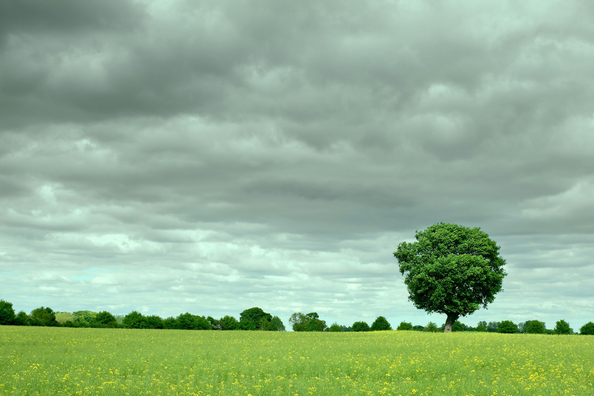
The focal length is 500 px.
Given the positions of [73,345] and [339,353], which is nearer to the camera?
[339,353]

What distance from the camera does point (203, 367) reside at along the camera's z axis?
20.2 meters

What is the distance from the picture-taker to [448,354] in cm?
2519

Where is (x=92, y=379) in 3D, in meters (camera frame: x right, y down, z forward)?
(-7.11, 6.30, 17.58)

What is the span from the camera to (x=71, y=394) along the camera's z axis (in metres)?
14.7

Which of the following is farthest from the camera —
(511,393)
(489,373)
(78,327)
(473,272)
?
(78,327)

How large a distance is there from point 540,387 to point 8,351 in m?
27.1

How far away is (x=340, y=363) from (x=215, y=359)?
20.1 ft

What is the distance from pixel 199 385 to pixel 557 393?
34.5ft

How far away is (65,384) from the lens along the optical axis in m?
16.3

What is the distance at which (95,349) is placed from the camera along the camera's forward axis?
30204 millimetres

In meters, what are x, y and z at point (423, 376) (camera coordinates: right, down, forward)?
(4.62, 6.52, 18.67)

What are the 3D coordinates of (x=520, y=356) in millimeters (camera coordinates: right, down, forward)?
(10536, 7510, 24130)

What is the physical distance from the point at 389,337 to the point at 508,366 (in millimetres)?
26170

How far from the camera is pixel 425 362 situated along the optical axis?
71.4ft

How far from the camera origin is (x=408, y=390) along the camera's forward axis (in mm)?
14718

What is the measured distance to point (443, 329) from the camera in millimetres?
62348

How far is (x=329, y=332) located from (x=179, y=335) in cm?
2070

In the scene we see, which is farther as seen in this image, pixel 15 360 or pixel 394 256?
pixel 394 256

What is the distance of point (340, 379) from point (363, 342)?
70.9 feet

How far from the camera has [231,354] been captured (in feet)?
85.2

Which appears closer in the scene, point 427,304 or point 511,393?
point 511,393

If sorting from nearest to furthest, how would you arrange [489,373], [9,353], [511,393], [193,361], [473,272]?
[511,393]
[489,373]
[193,361]
[9,353]
[473,272]
